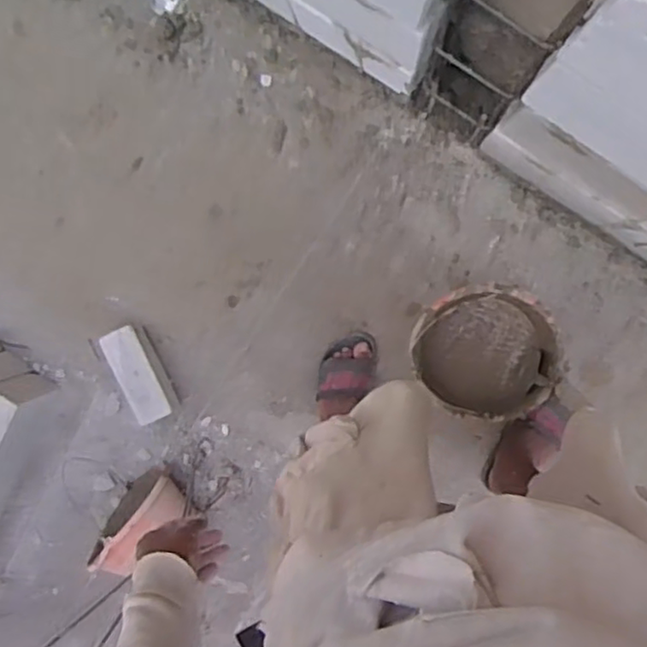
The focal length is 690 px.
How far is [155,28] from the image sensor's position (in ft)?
4.70

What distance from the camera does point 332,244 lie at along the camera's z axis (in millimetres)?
1405

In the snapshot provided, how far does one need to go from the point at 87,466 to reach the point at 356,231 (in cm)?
78.3

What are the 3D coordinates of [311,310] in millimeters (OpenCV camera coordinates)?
(-26, -26, 1429)

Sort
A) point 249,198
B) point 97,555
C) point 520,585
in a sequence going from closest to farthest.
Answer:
point 520,585 → point 97,555 → point 249,198

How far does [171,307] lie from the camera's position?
1.47m

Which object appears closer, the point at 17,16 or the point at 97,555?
the point at 97,555

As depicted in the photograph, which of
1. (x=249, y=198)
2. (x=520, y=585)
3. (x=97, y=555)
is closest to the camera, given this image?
(x=520, y=585)

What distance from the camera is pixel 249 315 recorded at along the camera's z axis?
4.762 feet

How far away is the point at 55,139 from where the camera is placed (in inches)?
59.43

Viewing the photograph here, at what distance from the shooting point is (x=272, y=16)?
138.9cm

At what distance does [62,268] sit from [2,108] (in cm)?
46.4

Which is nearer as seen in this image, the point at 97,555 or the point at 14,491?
the point at 97,555

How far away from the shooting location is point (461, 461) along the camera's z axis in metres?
1.45

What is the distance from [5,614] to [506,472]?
118.9 cm

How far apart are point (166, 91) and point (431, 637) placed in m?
1.32

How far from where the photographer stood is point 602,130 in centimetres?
88.7

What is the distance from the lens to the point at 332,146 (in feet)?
4.66

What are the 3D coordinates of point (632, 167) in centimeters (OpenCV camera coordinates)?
(39.9, -20.1, 92.6)

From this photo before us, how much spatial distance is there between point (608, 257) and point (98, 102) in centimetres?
110.5

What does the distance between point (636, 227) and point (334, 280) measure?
0.55 metres

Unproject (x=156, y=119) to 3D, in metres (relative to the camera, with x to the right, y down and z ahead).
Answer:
(-0.350, -0.427, 1.443)

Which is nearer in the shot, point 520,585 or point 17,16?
point 520,585
